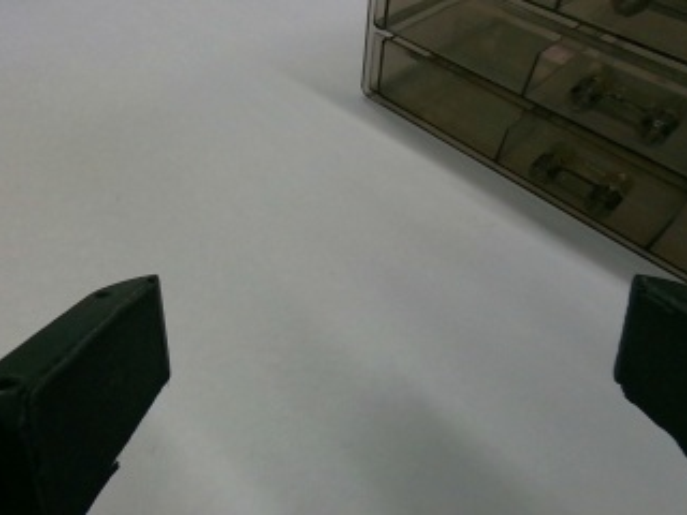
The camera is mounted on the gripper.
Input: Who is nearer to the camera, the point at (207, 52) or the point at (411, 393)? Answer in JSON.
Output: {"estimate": "point at (411, 393)"}
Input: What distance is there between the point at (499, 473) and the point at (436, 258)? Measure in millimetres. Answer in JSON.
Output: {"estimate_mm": 79}
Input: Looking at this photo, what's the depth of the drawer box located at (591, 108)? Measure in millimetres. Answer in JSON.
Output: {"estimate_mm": 160}
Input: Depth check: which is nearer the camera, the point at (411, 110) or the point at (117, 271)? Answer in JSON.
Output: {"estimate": "point at (117, 271)"}
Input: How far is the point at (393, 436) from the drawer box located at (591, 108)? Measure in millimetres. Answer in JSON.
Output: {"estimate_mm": 128}
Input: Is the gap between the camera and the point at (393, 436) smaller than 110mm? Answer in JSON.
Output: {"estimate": false}
